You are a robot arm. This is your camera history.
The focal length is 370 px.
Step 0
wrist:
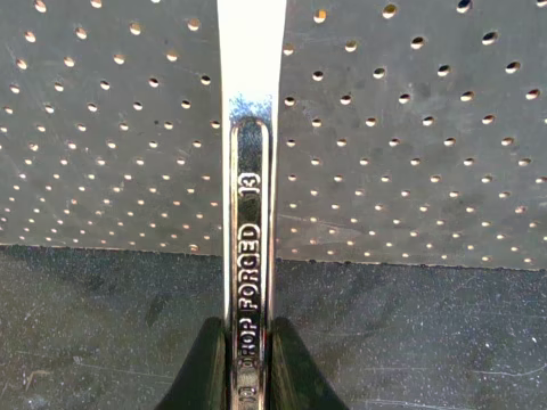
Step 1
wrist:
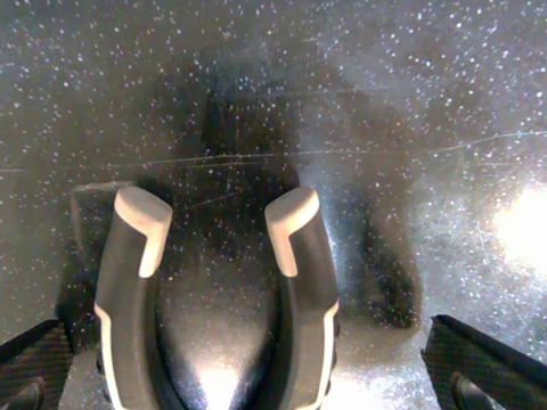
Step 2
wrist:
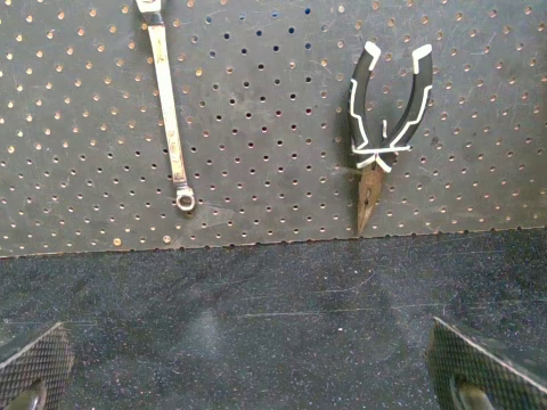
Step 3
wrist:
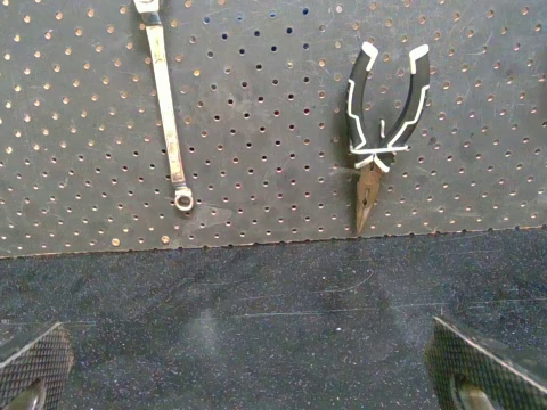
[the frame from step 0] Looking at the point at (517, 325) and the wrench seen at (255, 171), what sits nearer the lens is the wrench seen at (255, 171).
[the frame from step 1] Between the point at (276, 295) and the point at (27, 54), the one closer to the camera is the point at (27, 54).
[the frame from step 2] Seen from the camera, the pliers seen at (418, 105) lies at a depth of 28.7 centimeters.
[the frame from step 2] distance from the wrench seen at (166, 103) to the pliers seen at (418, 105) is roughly 20.0 centimeters
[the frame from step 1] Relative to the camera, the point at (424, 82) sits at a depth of 9.0 centimeters.
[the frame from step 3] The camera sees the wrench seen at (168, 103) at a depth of 30.8 centimeters.
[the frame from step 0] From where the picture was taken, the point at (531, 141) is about 18.9 centimeters away.
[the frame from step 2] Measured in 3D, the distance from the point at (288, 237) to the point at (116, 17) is 24.9 centimeters.
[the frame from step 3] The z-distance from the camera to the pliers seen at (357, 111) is 29.7 centimeters.
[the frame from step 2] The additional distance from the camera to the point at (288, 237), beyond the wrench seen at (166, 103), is 7.1 centimeters.
